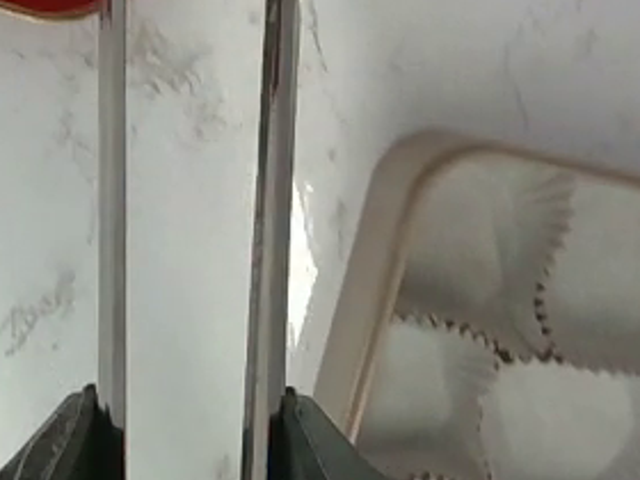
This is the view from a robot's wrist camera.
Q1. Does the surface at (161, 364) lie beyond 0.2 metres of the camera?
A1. yes

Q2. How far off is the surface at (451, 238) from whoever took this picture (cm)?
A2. approx. 30.2 centimetres

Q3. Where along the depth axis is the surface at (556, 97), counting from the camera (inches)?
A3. approx. 12.5 inches

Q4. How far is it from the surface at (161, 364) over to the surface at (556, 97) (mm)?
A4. approx. 165 millimetres

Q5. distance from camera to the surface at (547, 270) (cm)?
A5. approx. 30.2 centimetres

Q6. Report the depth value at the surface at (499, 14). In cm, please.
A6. approx. 31.0 centimetres

